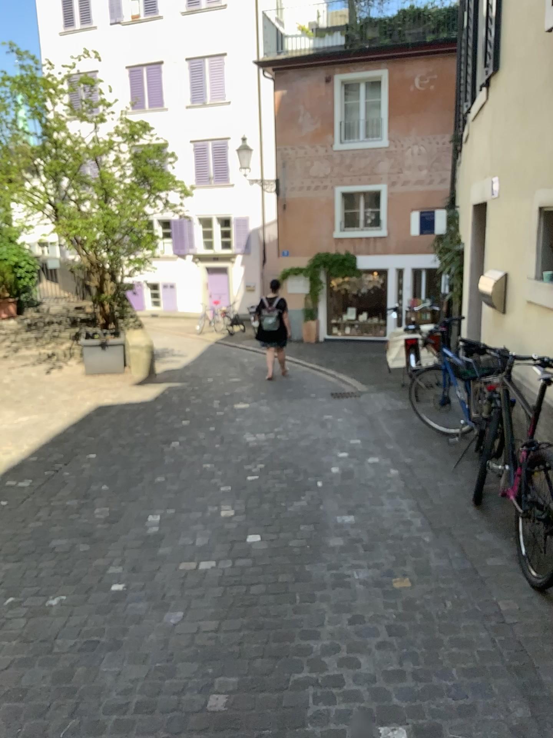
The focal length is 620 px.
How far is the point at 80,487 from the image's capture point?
15.6ft

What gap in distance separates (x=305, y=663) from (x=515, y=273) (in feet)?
10.9

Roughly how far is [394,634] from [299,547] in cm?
97

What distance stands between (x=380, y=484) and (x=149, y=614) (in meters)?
2.10

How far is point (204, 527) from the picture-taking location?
12.7ft

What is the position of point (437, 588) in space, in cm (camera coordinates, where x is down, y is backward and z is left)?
(107, -300, -77)

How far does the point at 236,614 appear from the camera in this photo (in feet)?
9.41

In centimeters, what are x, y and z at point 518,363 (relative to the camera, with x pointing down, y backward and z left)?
(-3, -446, -173)

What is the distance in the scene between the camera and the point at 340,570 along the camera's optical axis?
127 inches

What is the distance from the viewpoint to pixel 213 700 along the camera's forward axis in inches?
90.0

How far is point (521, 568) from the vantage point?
3.16 m

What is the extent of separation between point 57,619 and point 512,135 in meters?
4.35

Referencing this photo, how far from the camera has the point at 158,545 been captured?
12.0 feet

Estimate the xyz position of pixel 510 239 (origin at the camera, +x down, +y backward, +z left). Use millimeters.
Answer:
(-981, -4781, -1787)

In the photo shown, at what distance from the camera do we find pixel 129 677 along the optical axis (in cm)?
245

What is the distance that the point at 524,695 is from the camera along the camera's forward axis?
2248mm

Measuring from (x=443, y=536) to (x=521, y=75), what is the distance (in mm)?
3238
